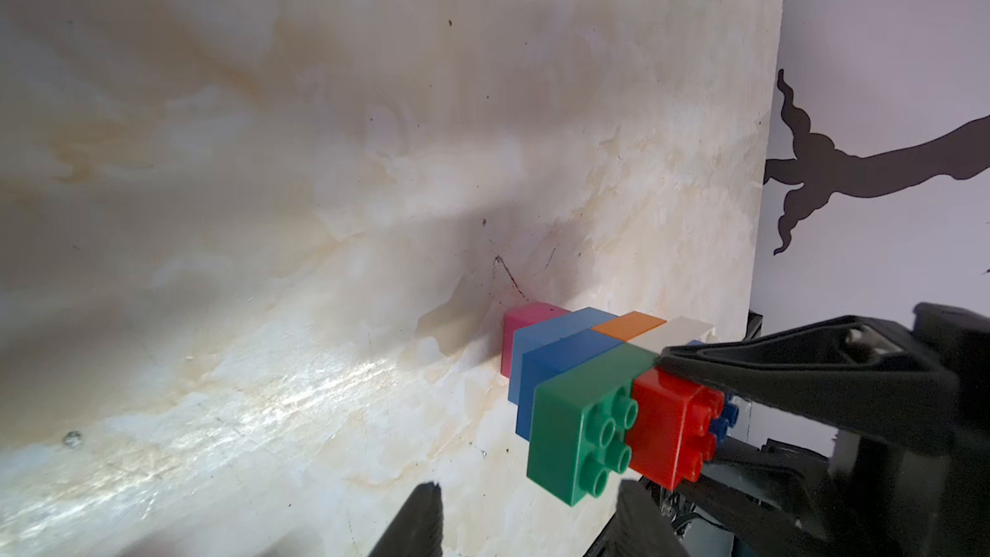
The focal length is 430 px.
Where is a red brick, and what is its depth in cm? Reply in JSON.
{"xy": [670, 428], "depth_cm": 14.4}
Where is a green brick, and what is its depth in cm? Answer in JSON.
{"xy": [583, 428], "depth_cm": 12.9}
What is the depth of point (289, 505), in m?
0.140
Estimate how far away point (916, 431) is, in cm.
11.9
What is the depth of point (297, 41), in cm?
12.2
